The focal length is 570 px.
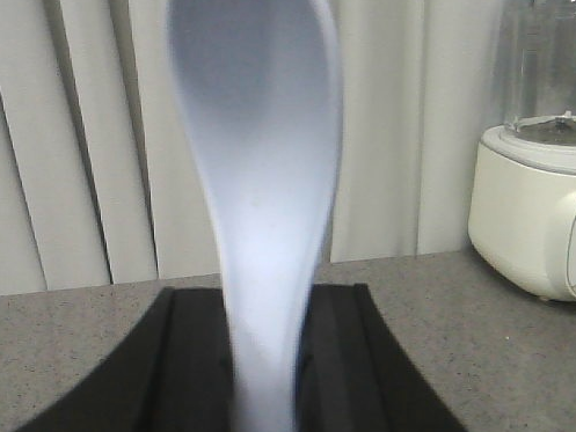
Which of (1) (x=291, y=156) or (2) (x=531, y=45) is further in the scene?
(2) (x=531, y=45)

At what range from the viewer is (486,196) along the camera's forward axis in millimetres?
724

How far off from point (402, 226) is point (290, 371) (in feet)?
2.381

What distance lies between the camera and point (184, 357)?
92 millimetres

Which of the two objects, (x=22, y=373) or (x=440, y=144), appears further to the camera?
(x=440, y=144)

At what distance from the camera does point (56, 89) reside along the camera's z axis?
64.5 cm

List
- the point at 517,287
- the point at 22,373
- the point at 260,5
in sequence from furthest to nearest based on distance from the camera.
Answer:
the point at 517,287
the point at 22,373
the point at 260,5

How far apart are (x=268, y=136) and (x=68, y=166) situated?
2.076ft

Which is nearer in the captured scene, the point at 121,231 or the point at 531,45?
the point at 531,45

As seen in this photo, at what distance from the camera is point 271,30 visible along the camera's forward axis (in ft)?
0.332

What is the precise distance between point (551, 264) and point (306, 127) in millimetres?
613

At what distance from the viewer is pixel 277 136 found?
105mm

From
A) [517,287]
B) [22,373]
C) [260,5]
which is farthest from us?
[517,287]

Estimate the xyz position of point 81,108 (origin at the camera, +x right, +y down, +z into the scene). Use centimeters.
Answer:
(-23.9, -12.5, 65.1)

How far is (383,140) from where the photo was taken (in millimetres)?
750

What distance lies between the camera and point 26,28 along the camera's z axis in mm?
614

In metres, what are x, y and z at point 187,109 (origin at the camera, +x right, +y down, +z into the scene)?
(-0.019, -0.020, 0.107)

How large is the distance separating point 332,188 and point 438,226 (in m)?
0.726

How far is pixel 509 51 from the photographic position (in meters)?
0.664

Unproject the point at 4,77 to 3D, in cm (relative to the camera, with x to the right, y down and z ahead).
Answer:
(-31.9, -15.6, 62.6)

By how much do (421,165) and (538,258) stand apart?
0.195 metres

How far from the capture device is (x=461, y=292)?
2.360 ft
